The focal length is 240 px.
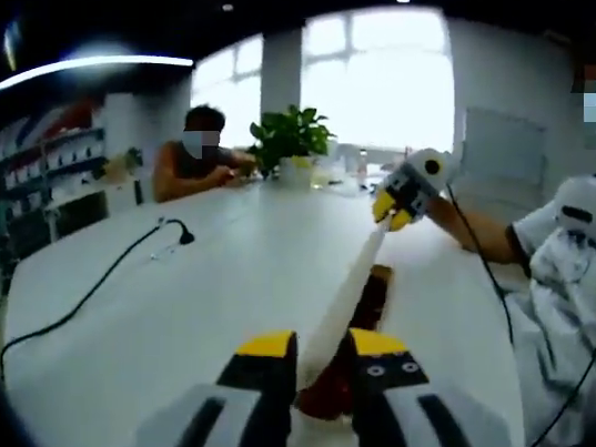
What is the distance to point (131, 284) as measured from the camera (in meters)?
0.314

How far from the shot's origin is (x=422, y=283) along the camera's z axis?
1.003 ft

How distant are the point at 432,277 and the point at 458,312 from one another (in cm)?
8.7

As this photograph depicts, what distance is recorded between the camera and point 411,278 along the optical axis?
32.0 centimetres

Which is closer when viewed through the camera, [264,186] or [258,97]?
[264,186]

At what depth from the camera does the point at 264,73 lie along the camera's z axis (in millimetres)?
2726

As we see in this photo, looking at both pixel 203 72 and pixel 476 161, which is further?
pixel 203 72

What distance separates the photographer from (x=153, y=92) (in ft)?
10.856

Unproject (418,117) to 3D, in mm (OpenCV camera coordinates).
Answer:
(1278, -1176, 2076)

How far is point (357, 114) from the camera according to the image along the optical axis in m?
2.406

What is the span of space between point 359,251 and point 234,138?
3403 millimetres

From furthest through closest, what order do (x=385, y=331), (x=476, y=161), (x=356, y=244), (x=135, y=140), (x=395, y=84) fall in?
1. (x=135, y=140)
2. (x=395, y=84)
3. (x=476, y=161)
4. (x=356, y=244)
5. (x=385, y=331)

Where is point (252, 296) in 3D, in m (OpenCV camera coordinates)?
(-0.063, 0.099, 0.301)

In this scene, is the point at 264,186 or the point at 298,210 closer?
the point at 298,210

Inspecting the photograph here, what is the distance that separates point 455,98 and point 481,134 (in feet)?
1.485

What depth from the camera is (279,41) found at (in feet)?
8.073

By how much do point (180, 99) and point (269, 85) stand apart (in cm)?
193.7

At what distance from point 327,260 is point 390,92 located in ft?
8.215

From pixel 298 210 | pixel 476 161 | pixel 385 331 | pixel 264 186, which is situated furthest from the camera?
pixel 476 161

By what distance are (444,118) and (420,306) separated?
250.6 cm

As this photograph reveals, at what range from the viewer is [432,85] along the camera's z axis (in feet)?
6.124

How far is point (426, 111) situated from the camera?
2009mm

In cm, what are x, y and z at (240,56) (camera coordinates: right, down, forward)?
(-95.8, -256.2, 280.9)
